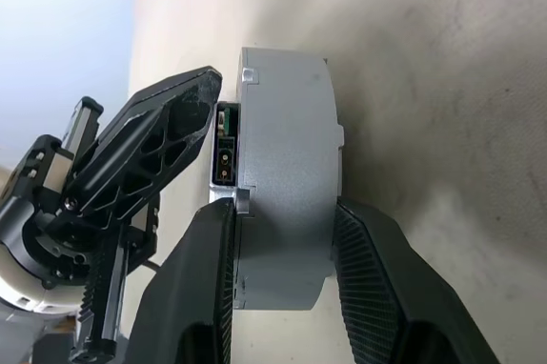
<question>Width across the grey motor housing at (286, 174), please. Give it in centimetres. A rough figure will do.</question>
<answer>roughly 3 cm</answer>
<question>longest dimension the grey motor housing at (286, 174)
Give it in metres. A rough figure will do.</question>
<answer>roughly 0.07 m</answer>
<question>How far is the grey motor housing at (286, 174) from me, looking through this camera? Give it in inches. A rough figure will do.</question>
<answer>roughly 4 in</answer>
